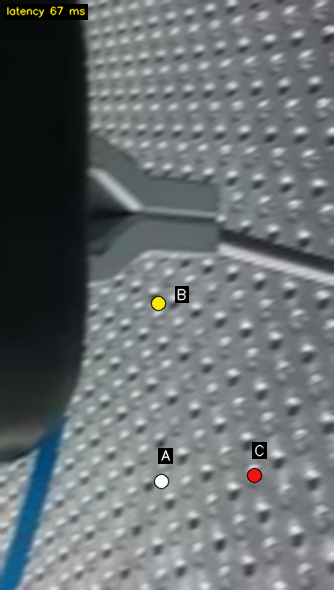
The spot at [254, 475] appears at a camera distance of 33.3cm.
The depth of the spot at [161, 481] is 38.3cm.
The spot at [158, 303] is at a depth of 41.6cm.
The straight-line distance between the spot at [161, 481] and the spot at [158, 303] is 8.3cm.
